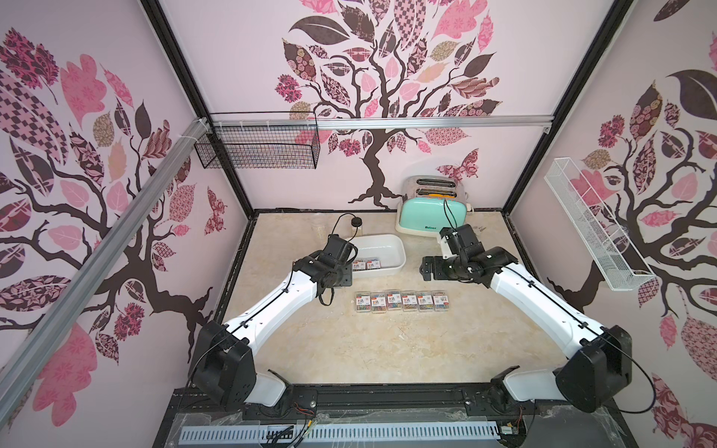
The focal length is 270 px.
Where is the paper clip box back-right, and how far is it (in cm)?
(409, 298), 93.4 cm
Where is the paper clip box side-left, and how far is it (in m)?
(377, 301), 0.929 m
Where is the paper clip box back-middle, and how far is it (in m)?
(425, 299), 0.931 m
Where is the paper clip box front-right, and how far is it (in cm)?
(441, 303), 92.3 cm
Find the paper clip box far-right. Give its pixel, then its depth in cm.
(393, 298), 93.3 cm
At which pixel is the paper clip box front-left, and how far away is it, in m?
(363, 299), 0.930 m
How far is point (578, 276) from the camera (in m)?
0.835
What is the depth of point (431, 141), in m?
1.027
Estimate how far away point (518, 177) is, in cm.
114.4
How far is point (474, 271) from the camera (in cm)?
57.8
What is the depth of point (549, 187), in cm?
92.7
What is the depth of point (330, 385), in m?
0.801
